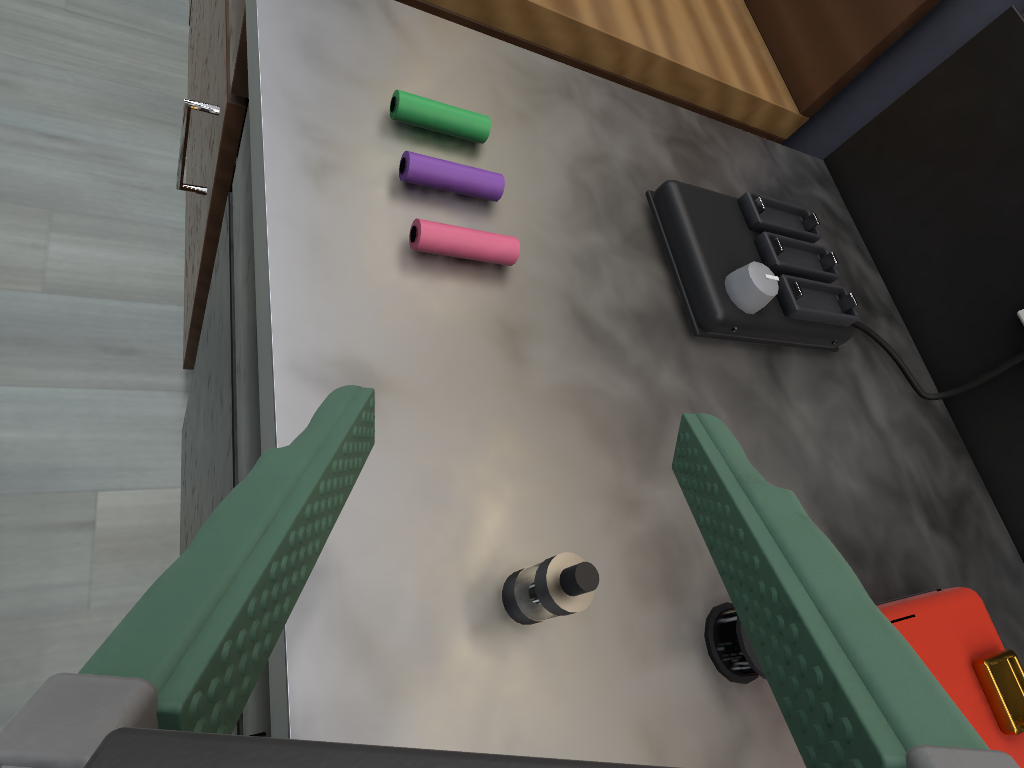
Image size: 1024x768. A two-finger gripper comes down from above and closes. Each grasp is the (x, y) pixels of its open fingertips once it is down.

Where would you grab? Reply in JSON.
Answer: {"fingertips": [[529, 538], [562, 644]]}

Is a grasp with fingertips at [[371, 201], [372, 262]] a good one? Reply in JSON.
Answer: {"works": false, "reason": "misses"}

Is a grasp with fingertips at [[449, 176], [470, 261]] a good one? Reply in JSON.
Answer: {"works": false, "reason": "blocked"}

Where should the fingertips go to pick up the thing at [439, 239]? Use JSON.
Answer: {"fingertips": [[395, 228], [521, 272]]}

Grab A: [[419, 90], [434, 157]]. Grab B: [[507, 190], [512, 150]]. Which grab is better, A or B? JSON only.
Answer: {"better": "A", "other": "misses"}

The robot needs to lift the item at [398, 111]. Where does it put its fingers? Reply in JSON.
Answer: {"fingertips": [[374, 102], [494, 140]]}

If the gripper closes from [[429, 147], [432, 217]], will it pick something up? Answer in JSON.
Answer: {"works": true}

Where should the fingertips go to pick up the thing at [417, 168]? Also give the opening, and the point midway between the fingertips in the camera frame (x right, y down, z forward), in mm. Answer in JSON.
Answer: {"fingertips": [[441, 216], [455, 158]], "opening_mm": 54, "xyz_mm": [-39, -123, 388]}

